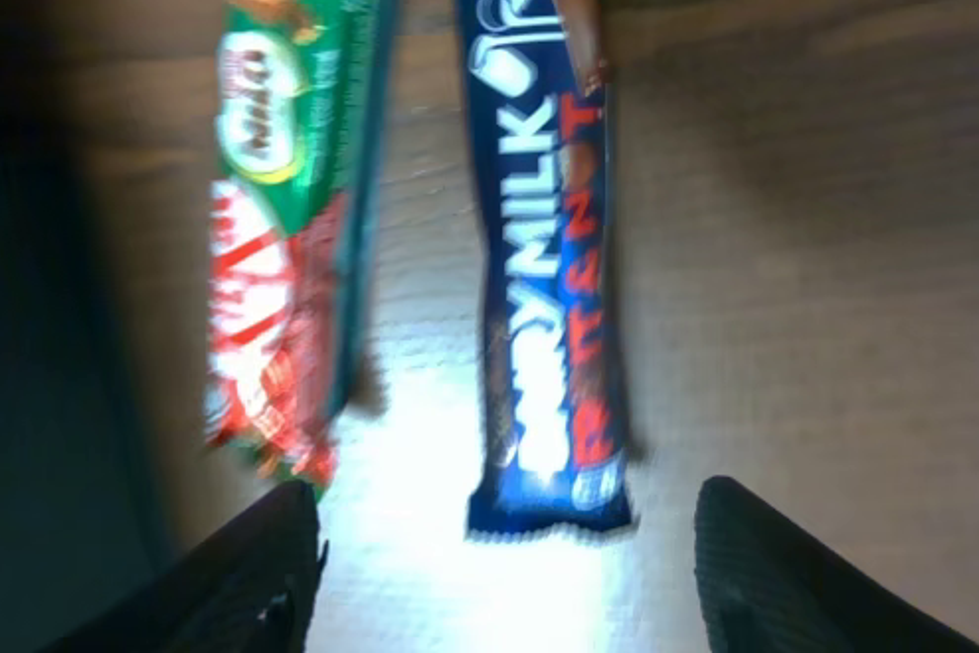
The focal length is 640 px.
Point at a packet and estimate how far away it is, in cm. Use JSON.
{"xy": [305, 42], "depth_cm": 12.0}
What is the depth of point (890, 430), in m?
0.139
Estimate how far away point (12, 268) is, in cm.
14.6
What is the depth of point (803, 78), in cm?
12.5
